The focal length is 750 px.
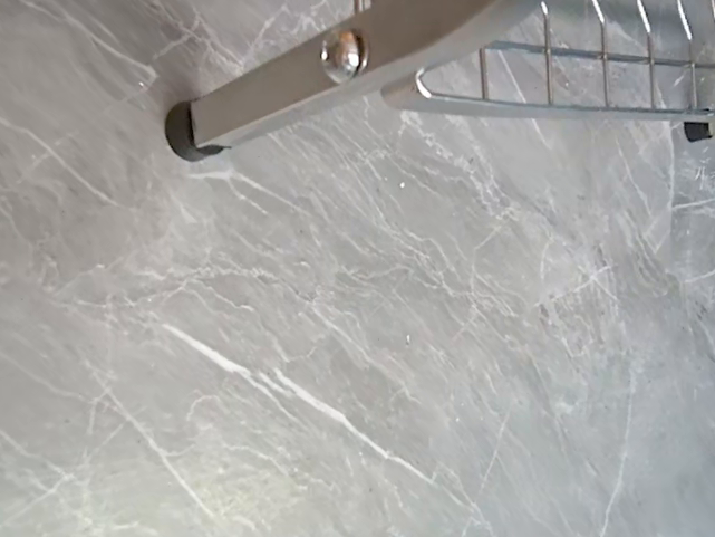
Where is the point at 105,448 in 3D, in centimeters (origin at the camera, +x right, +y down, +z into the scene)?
(-6.8, 4.5, 20.0)

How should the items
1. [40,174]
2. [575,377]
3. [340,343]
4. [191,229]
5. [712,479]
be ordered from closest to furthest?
1. [40,174]
2. [191,229]
3. [340,343]
4. [575,377]
5. [712,479]

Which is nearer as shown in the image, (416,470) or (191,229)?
(191,229)

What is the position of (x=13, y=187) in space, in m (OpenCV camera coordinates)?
(-0.086, -0.019, 0.186)

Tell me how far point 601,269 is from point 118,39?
0.807ft

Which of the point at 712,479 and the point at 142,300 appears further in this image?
the point at 712,479

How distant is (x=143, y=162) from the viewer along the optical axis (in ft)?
0.69

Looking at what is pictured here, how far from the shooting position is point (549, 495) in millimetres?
331

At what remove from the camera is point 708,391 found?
43.1 cm

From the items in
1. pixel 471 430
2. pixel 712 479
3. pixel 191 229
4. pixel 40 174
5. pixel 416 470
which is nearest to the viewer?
pixel 40 174

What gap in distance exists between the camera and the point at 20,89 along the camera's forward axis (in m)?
0.19

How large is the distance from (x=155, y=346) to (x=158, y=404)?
0.01 metres

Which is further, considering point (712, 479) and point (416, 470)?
point (712, 479)

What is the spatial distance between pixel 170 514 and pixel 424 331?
0.11 m

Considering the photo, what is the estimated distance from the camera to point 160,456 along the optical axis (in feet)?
0.69

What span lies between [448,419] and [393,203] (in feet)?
0.27

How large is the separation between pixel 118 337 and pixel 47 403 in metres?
0.02

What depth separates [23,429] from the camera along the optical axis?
187 millimetres

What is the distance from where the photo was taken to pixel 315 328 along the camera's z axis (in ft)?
0.81

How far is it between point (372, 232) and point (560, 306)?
0.382ft

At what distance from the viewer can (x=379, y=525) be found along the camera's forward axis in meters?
0.27

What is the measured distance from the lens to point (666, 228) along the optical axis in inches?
15.79

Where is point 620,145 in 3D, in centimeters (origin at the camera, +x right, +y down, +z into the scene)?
(12.9, -5.6, 37.3)
